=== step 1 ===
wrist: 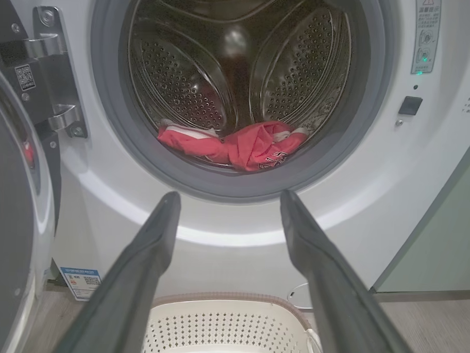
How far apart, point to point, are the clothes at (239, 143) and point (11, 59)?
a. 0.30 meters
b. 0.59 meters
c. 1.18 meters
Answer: a
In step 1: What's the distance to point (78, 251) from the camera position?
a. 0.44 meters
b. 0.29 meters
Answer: a
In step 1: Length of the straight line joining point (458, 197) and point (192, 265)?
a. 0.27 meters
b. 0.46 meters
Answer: b
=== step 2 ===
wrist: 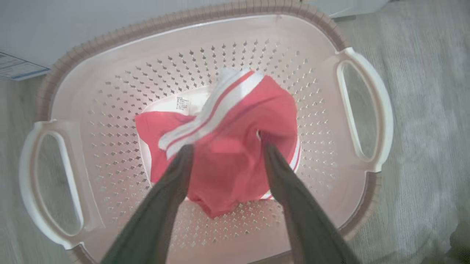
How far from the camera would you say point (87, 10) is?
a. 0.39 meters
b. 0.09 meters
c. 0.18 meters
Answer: c
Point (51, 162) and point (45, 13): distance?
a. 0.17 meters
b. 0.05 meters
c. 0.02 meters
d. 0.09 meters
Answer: a
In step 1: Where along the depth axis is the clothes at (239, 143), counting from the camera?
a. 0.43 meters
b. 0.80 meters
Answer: a
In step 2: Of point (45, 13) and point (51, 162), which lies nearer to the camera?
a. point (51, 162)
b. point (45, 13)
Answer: b
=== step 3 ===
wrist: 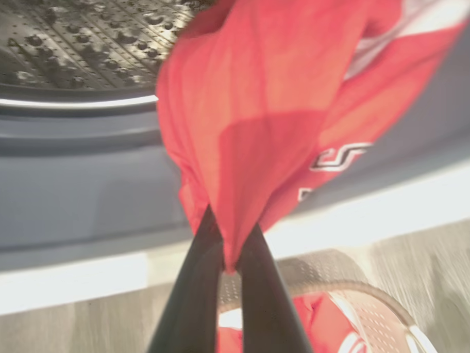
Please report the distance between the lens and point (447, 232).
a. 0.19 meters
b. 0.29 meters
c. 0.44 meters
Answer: c
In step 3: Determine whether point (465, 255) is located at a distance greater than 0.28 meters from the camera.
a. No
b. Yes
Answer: b
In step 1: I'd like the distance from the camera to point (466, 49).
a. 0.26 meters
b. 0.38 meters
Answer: a
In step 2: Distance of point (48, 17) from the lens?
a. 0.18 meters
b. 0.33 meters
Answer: a
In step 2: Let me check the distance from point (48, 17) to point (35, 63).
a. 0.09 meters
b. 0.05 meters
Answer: b
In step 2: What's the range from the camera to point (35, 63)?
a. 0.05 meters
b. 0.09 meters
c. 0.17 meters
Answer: c
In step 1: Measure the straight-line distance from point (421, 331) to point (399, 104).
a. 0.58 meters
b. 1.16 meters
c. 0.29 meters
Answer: a
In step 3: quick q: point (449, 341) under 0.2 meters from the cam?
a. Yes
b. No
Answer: b
